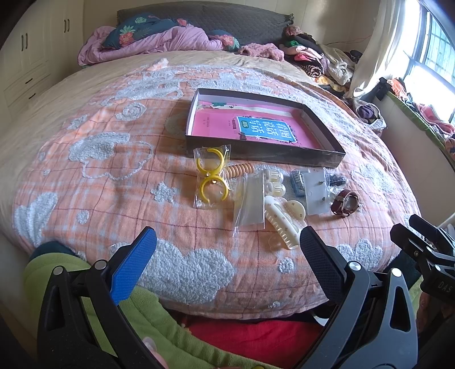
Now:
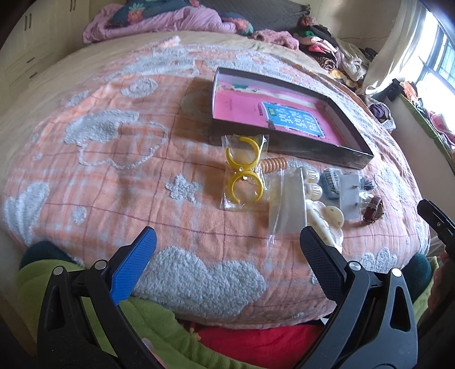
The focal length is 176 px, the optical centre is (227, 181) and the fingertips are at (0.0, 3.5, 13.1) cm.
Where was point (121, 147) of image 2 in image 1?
[116, 163]
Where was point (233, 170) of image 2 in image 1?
[203, 176]
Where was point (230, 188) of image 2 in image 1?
[200, 190]
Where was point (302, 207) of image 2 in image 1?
[261, 203]
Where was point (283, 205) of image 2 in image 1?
[245, 202]
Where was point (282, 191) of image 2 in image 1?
[245, 190]
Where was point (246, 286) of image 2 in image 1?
[215, 271]
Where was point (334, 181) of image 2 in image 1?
[301, 180]
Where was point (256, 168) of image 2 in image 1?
[221, 172]
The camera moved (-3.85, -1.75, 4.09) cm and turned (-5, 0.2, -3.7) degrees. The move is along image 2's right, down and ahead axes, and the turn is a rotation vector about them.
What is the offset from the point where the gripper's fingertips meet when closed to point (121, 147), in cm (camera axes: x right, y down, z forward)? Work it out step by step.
Same point in image 1: (116, 163)
Lens distortion: too large to triangulate
Depth by eye ≈ 20.0 cm
Right of the camera ≈ -14.1 cm
Down from the camera ≈ -4.5 cm
Offset = (right, down, depth) − fingertips = (-14.1, -4.5, 20.0) − (0.0, 3.5, 13.1) = (-14.1, -8.0, 6.9) cm
Between the fingers? no
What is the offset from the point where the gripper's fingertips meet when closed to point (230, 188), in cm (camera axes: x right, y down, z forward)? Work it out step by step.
Same point in image 1: (200, 190)
Lens distortion: small
With the camera's turn undone = (200, 190) rotated by (5, -0.2, 3.7) degrees = (199, 173)
Disparity in x = 199 − 230 = -31 px
Pixels from centre = 199 − 227 = -28 px
Depth = (focal length × move right − pixels from centre × move ahead) ÷ disparity = (176 × (-3.85) − (-28) × 4.09) ÷ (-31) = (-677.6 − (-114.52)) ÷ (-31) = -563.08 ÷ (-31) = 18.2 cm
Right of the camera = (x − centre x) × depth ÷ focal length = (230 − 227) × 18.2 ÷ 176 = 0.3 cm
Down from the camera = (y − centre y) × depth ÷ focal length = (188 − 181) × 18.2 ÷ 176 = 0.7 cm
Offset = (right, down, depth) − fingertips = (0.3, 0.7, 18.2) − (0.0, 3.5, 13.1) = (0.3, -2.8, 5.1) cm
Between the fingers? no
